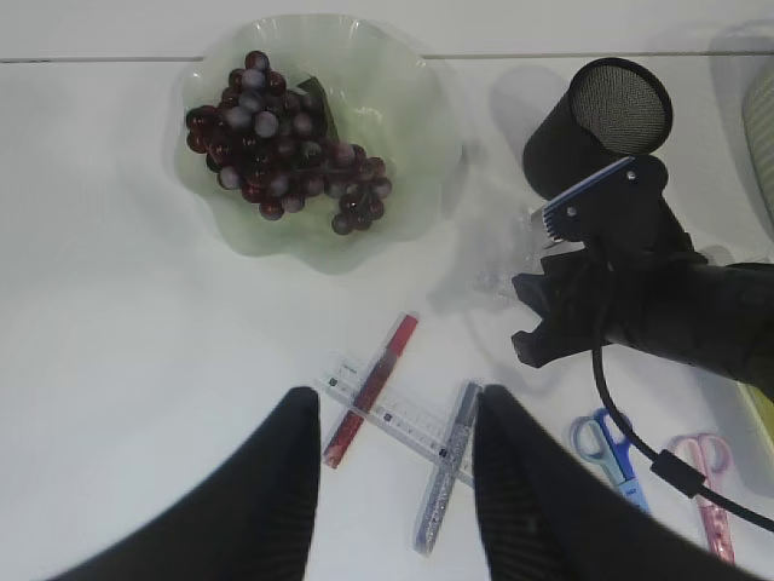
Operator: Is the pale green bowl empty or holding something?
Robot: Holding something
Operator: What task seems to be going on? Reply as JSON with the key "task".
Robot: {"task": "tidying or sorting items on a table"}
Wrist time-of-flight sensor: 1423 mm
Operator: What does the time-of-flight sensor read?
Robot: The time-of-flight sensor reads 1423 mm.
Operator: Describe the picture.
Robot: A dark two-fingered gripper is over a white table with a bowl of dark grapes, a black cup, a camera, pens, a clear ruler and scissors.
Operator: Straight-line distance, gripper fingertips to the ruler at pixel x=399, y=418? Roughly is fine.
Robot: 14 in.
